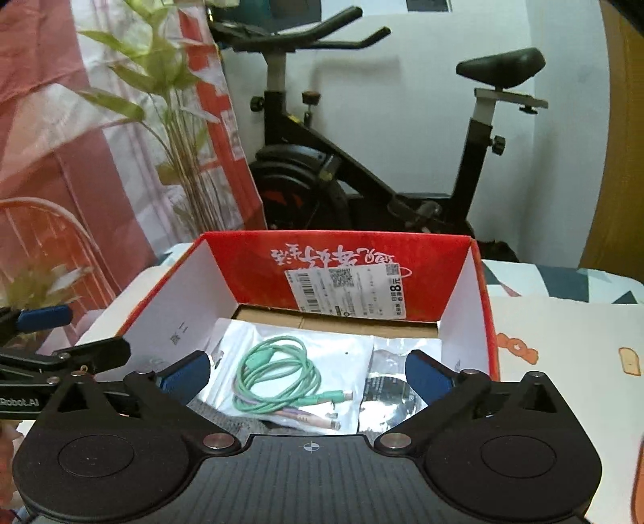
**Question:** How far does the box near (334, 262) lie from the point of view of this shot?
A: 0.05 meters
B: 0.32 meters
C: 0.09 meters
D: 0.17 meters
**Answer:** B: 0.32 meters

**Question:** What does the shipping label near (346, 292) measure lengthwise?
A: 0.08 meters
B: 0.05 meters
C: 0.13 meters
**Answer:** C: 0.13 meters

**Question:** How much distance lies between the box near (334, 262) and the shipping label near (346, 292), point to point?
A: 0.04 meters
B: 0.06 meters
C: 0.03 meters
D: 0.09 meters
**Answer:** A: 0.04 meters

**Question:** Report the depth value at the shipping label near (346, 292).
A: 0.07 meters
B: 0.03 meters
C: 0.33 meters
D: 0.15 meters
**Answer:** C: 0.33 meters

